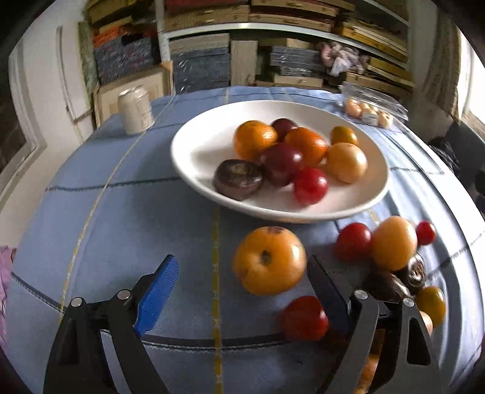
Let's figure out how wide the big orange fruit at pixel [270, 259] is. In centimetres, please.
4.5 centimetres.

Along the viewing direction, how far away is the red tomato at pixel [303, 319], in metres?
0.085 metres.

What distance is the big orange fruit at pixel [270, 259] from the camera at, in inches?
4.2 inches.

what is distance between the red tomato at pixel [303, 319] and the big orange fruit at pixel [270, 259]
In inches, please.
1.6 inches.

